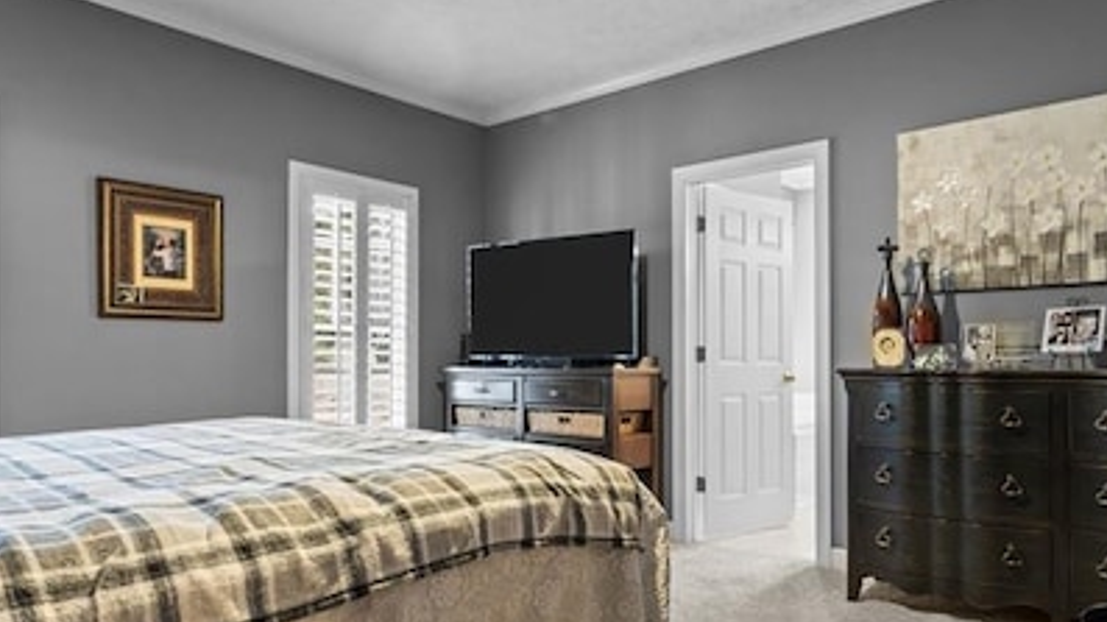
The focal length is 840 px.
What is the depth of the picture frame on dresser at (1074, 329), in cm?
338.7
